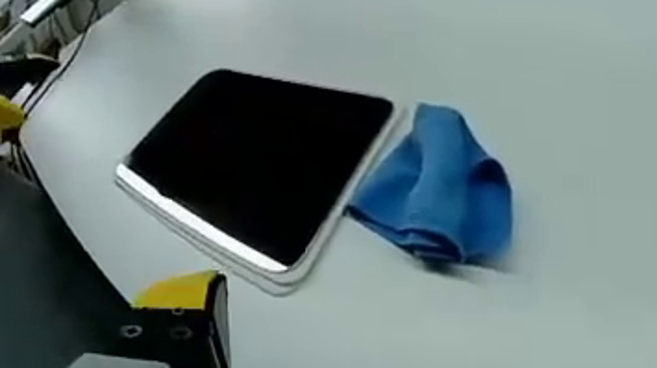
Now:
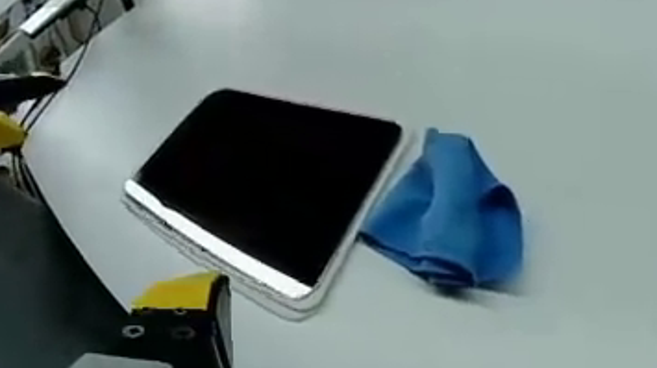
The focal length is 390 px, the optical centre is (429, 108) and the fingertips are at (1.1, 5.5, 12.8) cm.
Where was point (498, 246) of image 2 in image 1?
[486, 221]
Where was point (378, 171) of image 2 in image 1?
[367, 146]
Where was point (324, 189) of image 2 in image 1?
[313, 165]
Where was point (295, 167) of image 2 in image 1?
[285, 144]
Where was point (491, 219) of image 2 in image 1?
[480, 193]
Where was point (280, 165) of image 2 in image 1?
[271, 142]
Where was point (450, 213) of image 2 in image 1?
[438, 186]
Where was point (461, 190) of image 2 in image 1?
[450, 163]
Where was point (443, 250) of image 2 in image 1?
[430, 223]
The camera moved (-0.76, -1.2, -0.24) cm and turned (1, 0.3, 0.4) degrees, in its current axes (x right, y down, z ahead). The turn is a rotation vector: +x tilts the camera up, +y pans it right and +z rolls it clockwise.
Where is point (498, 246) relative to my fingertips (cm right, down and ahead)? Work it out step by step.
Same point in image 1: (486, 221)
Lens distortion: too large to triangulate
Depth ≈ 20.7 cm
Right of the camera ≈ 3.9 cm
Down from the camera ≈ 7.8 cm
Offset = (right, down, depth) − fingertips = (3.9, 7.8, 20.7) − (1.1, 5.5, 12.8) = (2.8, 2.3, 7.9) cm
Would the fingertips close on that exact spot? no
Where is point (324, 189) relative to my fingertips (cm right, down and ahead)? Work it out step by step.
Same point in image 1: (313, 165)
Lens distortion: too large to triangulate
Depth ≈ 26.0 cm
Right of the camera ≈ -7.3 cm
Down from the camera ≈ 5.6 cm
Offset = (right, down, depth) − fingertips = (-7.3, 5.6, 26.0) − (1.1, 5.5, 12.8) = (-8.4, 0.1, 13.2) cm
Would the fingertips close on that exact spot? no
